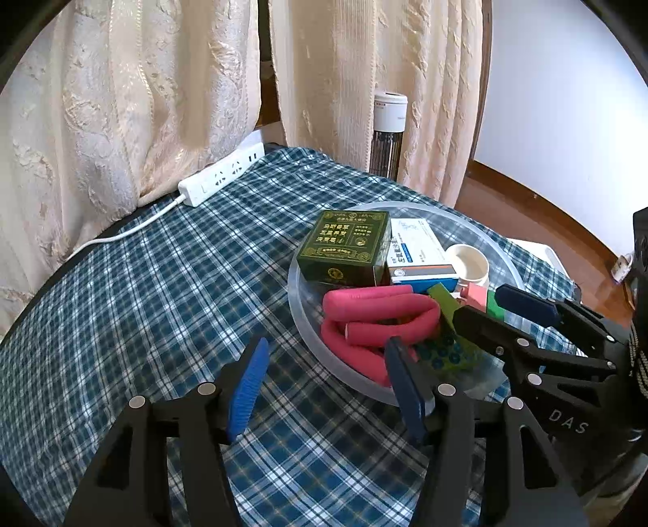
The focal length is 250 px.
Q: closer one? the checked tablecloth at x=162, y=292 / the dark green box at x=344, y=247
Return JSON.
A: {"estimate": "dark green box"}
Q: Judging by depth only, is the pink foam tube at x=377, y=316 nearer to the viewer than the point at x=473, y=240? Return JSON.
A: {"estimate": true}
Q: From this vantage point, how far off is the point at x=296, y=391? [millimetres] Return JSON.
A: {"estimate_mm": 171}
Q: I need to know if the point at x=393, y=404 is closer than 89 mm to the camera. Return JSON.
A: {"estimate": false}
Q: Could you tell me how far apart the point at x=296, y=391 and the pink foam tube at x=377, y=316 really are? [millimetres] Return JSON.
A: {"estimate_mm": 82}
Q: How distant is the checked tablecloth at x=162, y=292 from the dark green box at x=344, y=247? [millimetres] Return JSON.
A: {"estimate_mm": 207}
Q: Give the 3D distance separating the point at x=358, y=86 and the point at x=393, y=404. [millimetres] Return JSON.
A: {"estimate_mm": 542}
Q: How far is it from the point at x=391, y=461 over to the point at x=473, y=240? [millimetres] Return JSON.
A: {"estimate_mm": 242}
